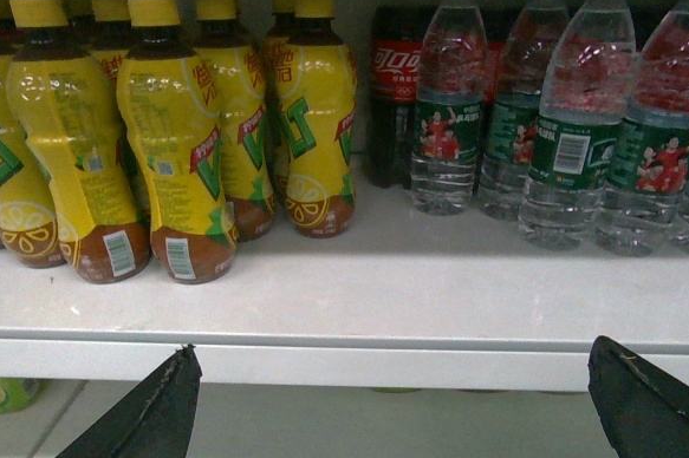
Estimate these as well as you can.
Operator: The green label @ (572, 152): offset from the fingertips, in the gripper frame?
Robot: Right by 17.2 cm / down by 4.8 cm / forward by 29.4 cm.
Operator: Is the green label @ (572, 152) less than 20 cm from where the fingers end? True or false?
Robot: False.
